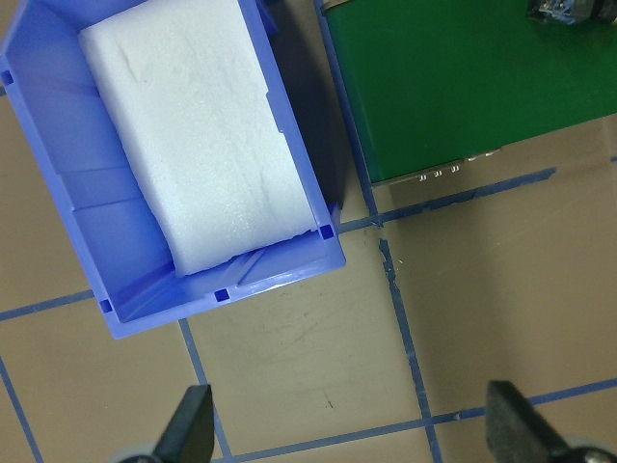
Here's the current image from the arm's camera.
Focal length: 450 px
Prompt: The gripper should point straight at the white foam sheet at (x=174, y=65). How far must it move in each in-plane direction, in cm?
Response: left: 14.4, up: 18.6

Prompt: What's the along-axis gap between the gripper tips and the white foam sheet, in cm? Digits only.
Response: 28.7

